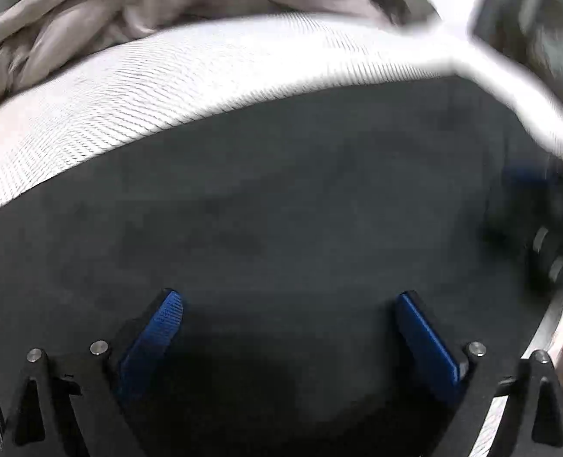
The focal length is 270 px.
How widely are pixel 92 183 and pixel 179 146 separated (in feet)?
0.240

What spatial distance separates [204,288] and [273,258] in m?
0.034

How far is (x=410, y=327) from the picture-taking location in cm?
9.1

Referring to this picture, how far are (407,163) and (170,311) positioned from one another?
16.1cm

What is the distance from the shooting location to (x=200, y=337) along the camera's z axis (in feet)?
0.338

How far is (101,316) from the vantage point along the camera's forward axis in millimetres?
104

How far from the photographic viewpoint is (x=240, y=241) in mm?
127

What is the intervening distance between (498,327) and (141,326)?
0.523 ft

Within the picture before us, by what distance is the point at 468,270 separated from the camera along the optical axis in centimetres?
11.7

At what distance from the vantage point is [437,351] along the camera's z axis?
6.8cm

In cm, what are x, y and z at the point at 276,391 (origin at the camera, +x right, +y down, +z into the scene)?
(-0.2, 6.4, 9.2)

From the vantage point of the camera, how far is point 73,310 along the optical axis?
104 mm

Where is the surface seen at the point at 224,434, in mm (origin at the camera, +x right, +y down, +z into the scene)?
(-24, 84, 84)

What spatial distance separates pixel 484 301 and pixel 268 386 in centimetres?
11.4

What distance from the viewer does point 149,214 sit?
0.449 ft

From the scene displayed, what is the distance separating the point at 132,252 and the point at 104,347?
66mm

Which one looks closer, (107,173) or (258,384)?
(258,384)

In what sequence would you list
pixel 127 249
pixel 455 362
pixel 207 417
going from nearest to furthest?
1. pixel 455 362
2. pixel 207 417
3. pixel 127 249

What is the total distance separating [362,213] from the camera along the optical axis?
0.137 metres

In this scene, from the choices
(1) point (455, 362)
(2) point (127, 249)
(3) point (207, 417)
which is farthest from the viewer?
(2) point (127, 249)

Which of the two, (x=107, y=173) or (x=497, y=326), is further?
(x=107, y=173)

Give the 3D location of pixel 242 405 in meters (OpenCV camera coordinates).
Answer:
(-0.016, 0.071, 0.090)

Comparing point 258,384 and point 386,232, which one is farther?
point 386,232
